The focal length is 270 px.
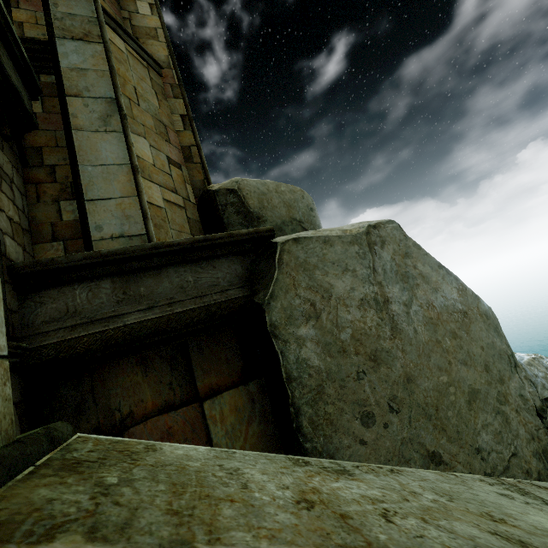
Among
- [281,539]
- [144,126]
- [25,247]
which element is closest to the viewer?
[281,539]

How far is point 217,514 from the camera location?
725 mm

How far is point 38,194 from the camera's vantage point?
12.7 feet

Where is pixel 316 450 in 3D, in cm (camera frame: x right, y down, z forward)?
(45, 186, 288)

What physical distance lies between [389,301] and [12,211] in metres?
4.72

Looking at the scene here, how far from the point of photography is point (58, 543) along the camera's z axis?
0.51m

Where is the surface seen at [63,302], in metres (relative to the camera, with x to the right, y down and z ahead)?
(-2.34, 0.32, 3.05)

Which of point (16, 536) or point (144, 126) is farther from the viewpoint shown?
point (144, 126)

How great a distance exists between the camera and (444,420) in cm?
324

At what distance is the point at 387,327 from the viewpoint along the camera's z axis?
3357 millimetres

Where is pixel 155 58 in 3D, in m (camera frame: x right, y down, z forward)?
(-2.68, -4.88, 6.20)

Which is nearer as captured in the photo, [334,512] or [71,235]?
[334,512]

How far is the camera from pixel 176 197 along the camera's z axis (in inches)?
193

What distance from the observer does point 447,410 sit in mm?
3297

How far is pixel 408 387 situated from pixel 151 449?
117 inches

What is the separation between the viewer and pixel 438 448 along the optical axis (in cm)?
311

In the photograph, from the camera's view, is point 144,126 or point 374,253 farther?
point 144,126

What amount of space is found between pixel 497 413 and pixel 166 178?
239 inches

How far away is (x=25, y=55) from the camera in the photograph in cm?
381

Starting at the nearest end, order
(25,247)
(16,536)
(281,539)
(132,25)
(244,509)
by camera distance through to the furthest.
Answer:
(16,536) < (281,539) < (244,509) < (25,247) < (132,25)

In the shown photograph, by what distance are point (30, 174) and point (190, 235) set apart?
91.7 inches

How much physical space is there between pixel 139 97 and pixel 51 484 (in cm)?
602

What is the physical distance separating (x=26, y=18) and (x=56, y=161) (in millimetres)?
2869
